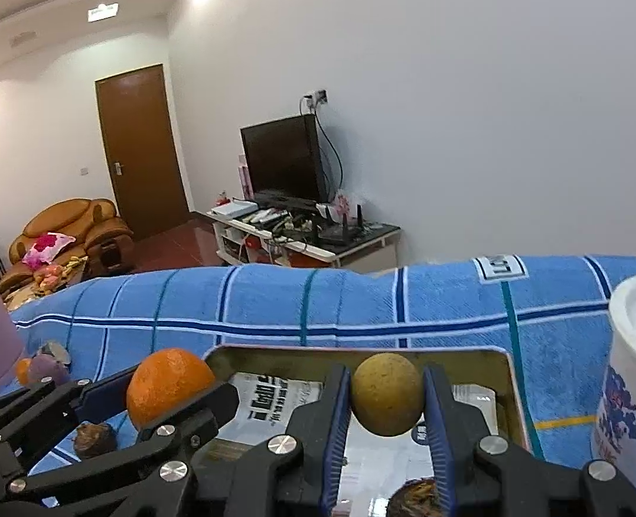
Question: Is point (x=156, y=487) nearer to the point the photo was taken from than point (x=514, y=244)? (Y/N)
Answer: Y

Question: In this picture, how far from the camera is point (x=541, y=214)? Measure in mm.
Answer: 1005 mm

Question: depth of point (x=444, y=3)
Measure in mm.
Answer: 996 mm

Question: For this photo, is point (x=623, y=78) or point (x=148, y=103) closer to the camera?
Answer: point (x=623, y=78)

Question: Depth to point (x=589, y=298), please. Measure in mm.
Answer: 205 mm

